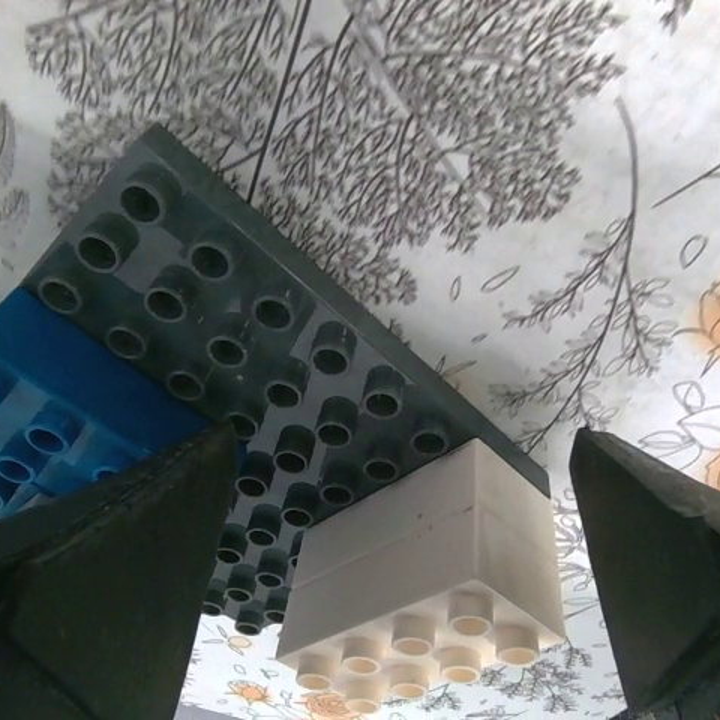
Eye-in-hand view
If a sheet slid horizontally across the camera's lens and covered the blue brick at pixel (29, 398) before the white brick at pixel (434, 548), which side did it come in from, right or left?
left

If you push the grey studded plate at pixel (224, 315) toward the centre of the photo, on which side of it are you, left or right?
left

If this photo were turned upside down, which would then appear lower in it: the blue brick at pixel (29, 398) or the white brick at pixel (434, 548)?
the blue brick

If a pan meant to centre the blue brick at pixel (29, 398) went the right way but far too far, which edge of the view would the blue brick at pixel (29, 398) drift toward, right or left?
right

